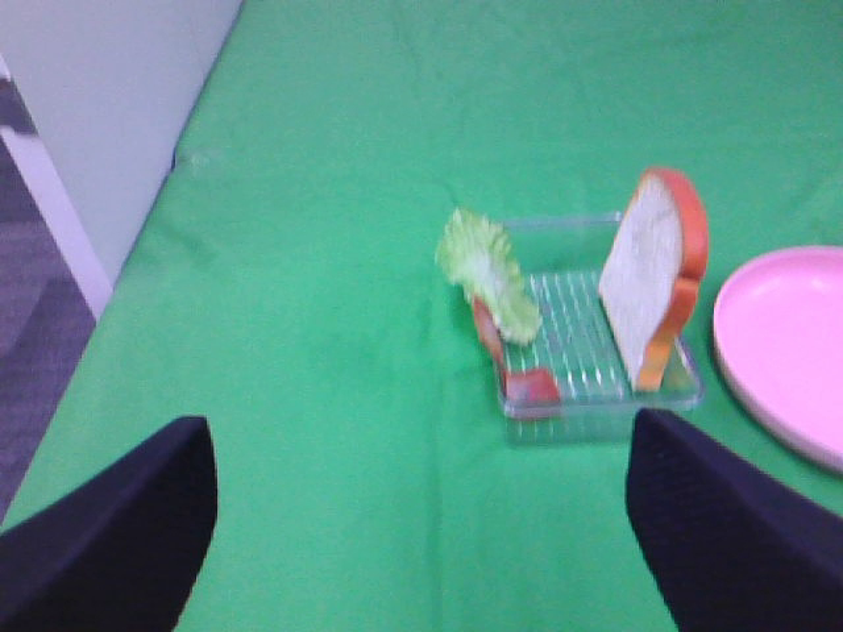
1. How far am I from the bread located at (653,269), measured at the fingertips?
It's 369 millimeters.
